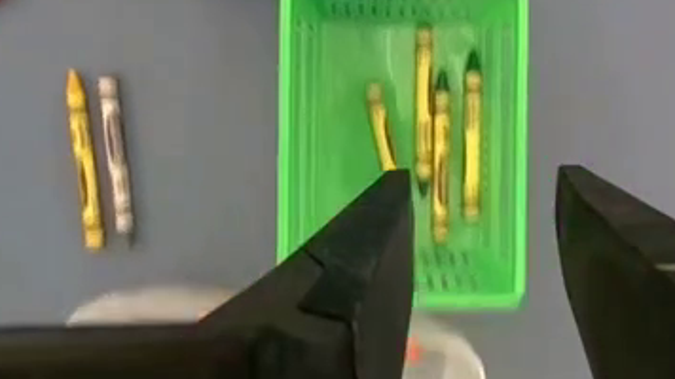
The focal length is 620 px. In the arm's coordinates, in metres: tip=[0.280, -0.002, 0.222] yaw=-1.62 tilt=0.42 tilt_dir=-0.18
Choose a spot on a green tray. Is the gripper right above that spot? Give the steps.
Green tray: pixel (402, 131)
Where the gripper would land: (418, 158)
Error right in the image ≈ -0.009 m
Error up in the image ≈ 0.015 m
Image right, in the arm's axes = (cos(yaw), sin(yaw)) = (cos(-1.62), sin(-1.62)) = (-0.049, -0.999)
Image up, in the arm's axes = (-sin(yaw), cos(yaw)) = (0.999, -0.049)
Move = error right × image right + error up × image up = -0.009 × (-0.049, -0.999) + 0.015 × (0.999, -0.049) = (0.015, 0.008) m
Goal = tip + move = (0.280, -0.002) + (0.015, 0.008) = (0.295, 0.006) m
Length of the move = √(0.015² + 0.008²) = 0.017 m
Lined up (within 0.02 m)? 0.017 < 0.02, so yes
